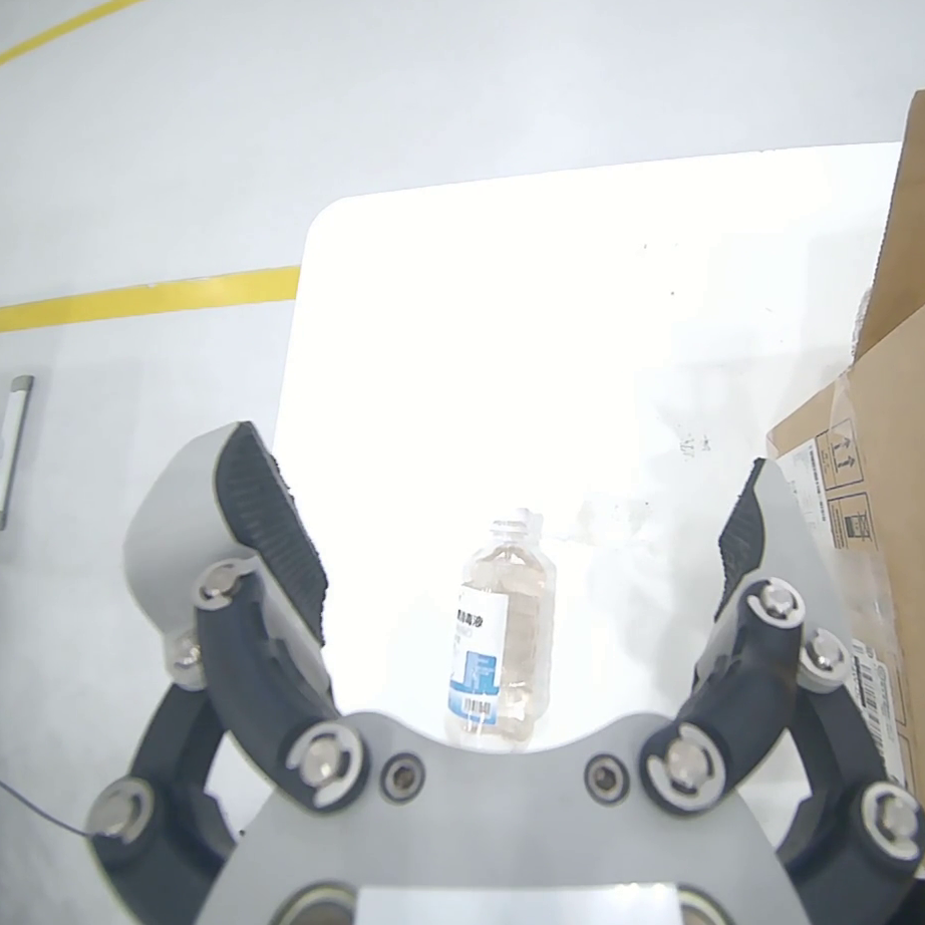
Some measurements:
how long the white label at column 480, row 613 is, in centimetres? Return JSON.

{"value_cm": 9.0}

